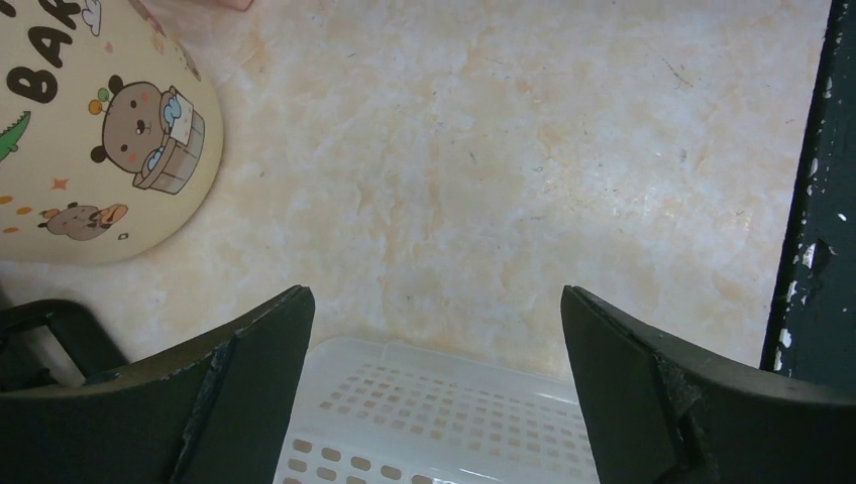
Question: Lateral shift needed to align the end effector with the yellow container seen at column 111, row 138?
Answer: 193 millimeters left.

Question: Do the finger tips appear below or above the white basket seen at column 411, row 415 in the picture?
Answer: Above.

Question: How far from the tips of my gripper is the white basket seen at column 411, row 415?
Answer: 123 millimeters.

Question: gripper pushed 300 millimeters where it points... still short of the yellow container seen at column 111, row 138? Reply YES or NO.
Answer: NO.

